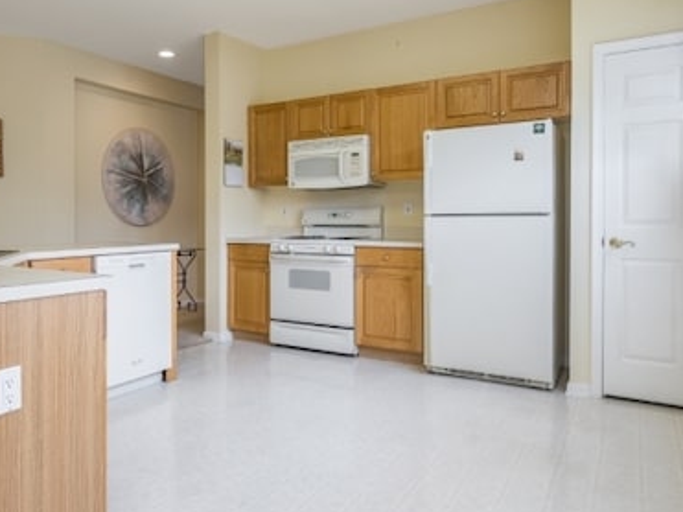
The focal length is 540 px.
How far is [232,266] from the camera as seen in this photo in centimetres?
459

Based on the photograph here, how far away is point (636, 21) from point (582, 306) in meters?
1.62

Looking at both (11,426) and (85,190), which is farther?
(85,190)

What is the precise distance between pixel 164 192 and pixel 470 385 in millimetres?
4009

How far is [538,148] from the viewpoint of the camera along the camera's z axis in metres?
3.44

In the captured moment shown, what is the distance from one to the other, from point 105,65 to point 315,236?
108 inches

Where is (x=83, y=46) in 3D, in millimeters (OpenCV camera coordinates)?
(-2404, -1947, 4657)

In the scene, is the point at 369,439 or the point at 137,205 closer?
the point at 369,439

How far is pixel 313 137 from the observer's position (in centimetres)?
451

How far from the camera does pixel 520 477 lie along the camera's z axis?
2281 millimetres

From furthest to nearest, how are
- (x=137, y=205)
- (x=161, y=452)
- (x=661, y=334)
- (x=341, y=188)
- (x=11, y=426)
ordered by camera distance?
1. (x=137, y=205)
2. (x=341, y=188)
3. (x=661, y=334)
4. (x=161, y=452)
5. (x=11, y=426)

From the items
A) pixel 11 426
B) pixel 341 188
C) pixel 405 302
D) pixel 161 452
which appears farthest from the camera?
pixel 341 188

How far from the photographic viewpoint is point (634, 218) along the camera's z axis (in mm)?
3233

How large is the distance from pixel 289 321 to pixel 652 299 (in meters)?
2.40

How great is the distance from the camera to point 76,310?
1.41m

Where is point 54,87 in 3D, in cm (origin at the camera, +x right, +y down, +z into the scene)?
(-261, -153, 452)

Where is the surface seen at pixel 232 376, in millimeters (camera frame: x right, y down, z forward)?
(-740, 802, 3543)

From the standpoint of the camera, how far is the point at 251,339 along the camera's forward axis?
4667 mm

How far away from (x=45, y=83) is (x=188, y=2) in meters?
1.67

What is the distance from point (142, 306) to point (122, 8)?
7.65 feet

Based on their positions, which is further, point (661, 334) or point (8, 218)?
point (8, 218)

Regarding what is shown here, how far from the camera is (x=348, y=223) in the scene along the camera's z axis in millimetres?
4702

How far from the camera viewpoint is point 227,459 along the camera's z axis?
230cm
